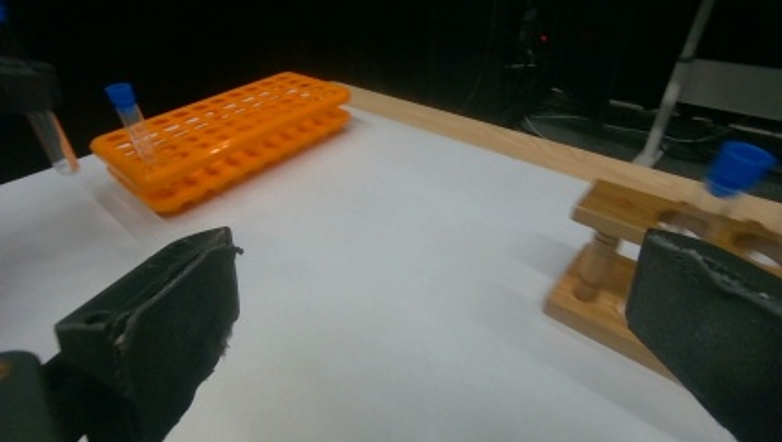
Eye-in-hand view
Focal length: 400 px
In the camera image, which way should you move to go from the test tube at (120,89) toward the cap at (742,162), right or left?
right
If the arm's fingers were set just wide enough for the orange rack at (224,137), would they be too wide for the cap at (742,162)?
yes
Looking from the camera, on which side of the test tube at (120,89) would you find the cap at (742,162), right or left?
right
If a lid made to fit the cap at (742,162) were put over the orange rack at (224,137), would it be too small?
yes
Assuming grippers parked at each side edge of the image and the closer one picks things up, will the left gripper pick up the orange rack at (224,137)?
yes
